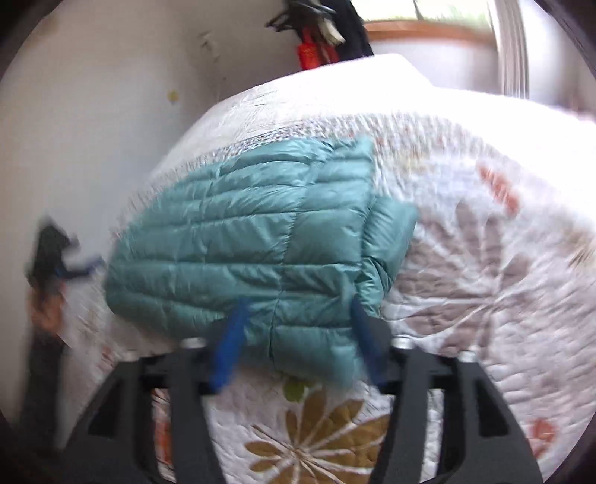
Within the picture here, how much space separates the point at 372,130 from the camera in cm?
39.1

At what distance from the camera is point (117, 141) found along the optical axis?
2.981 feet

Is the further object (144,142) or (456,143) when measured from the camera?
(144,142)

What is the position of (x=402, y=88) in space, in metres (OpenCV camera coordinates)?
(0.285, -0.431, 0.482)

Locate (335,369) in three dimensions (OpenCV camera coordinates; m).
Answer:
(0.026, 0.091, 0.146)

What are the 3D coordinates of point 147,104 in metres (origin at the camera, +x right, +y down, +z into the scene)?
(-0.996, -0.908, 1.046)

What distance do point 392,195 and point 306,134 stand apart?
0.280 m

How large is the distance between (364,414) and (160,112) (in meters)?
1.767

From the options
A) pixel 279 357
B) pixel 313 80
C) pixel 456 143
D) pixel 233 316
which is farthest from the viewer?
pixel 313 80

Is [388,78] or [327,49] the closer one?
[388,78]

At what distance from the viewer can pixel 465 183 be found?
24.7 centimetres

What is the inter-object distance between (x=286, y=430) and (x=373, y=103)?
2.068 ft

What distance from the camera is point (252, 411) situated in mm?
179

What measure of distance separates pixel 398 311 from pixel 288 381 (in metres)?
0.124

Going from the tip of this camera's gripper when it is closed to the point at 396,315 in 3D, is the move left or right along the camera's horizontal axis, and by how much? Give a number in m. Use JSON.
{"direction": "right", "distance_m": 0.090}

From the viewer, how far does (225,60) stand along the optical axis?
1.379 metres

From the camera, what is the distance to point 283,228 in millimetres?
207

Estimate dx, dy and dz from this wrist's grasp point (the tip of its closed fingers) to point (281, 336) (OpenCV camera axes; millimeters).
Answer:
(-15, 35, 34)

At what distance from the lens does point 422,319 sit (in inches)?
7.18

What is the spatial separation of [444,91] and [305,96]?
1.424 ft

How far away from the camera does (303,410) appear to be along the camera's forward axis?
16.9cm

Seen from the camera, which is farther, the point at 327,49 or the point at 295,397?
the point at 327,49

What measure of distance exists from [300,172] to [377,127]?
0.246 meters

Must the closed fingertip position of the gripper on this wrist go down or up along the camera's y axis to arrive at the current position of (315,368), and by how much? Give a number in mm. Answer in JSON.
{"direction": "down", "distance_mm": 56}

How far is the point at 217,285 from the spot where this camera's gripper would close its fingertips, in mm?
111

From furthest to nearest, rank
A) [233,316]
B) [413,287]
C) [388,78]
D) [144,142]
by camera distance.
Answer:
[144,142]
[388,78]
[413,287]
[233,316]

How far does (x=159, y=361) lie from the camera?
6.6cm
